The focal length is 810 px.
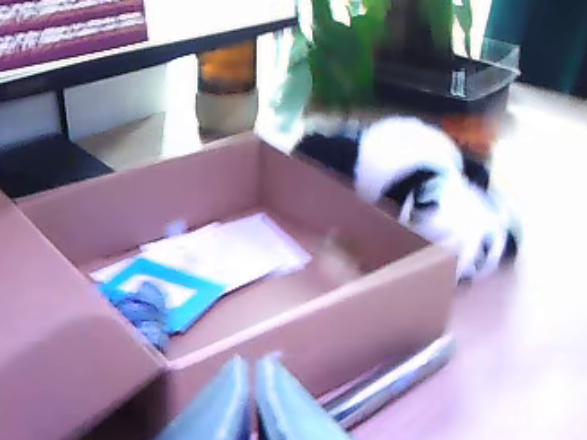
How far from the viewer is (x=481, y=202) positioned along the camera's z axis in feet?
1.88

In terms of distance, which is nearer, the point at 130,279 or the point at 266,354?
the point at 266,354

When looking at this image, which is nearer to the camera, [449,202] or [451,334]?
[451,334]

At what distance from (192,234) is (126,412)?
0.627 ft

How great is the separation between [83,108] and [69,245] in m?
0.26

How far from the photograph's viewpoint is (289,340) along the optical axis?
0.42 m

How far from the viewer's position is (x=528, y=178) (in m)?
0.72

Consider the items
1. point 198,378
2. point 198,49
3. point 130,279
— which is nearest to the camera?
point 198,378

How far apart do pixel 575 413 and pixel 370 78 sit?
0.46m

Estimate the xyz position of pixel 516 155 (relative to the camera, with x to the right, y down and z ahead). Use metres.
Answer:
(0.203, -0.060, 0.763)

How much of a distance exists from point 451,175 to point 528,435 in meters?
0.21

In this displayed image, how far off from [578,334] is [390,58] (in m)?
0.42

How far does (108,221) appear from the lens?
0.56 m

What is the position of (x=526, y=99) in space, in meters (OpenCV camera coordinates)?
(0.248, -0.129, 0.892)

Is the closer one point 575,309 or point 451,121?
point 575,309

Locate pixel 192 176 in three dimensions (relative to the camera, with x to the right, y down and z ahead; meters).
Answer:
(-0.074, -0.032, 0.596)

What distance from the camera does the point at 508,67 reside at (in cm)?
87.4

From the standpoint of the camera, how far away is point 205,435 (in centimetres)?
10.3

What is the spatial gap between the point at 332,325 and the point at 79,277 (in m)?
0.14

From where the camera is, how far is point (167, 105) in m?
0.84

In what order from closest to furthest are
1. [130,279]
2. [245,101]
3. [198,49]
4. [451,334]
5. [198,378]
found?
[198,378], [451,334], [130,279], [198,49], [245,101]

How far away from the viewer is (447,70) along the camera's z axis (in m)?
0.86

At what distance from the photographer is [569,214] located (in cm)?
66.8
